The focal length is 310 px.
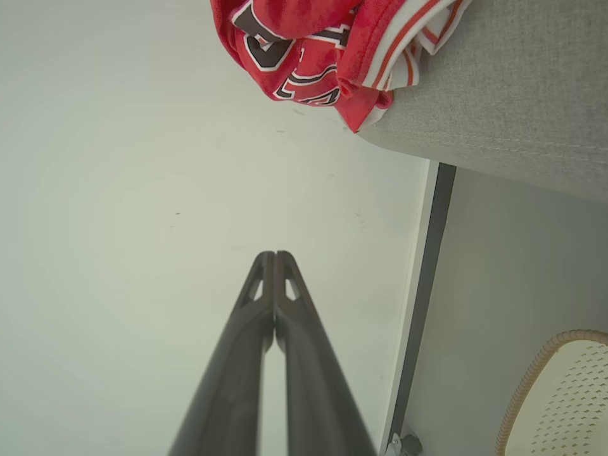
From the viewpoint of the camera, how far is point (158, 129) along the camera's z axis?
55.5 centimetres

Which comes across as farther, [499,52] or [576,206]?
[576,206]

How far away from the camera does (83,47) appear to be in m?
0.488

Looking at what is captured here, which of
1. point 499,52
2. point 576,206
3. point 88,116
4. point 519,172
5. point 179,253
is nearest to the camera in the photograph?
point 499,52

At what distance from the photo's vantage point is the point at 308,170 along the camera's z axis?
0.630 m

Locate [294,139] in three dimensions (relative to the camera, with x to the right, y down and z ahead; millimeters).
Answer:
(-20, -169, 604)

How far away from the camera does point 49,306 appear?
0.626 metres

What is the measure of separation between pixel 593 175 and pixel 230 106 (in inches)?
20.89

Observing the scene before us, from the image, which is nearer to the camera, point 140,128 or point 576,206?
point 576,206

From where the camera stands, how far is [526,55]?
145 millimetres

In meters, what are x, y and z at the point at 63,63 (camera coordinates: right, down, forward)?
(-0.395, -0.272, 0.488)

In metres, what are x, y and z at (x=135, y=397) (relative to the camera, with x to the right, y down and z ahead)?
(-0.449, 0.450, 0.753)

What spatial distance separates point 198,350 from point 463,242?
0.671 metres

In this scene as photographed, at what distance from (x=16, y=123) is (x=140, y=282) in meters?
0.365

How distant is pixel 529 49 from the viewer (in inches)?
5.63

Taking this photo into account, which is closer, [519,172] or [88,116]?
[519,172]

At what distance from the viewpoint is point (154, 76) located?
526 millimetres

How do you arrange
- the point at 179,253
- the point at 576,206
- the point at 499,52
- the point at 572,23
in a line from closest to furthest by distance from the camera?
the point at 572,23, the point at 499,52, the point at 576,206, the point at 179,253

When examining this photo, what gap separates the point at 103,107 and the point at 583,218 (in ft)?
2.511

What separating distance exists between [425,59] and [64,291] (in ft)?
2.515

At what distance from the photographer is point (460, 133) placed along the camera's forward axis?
0.717ft

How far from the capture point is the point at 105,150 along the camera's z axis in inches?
21.62

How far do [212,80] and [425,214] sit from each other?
20.04 inches
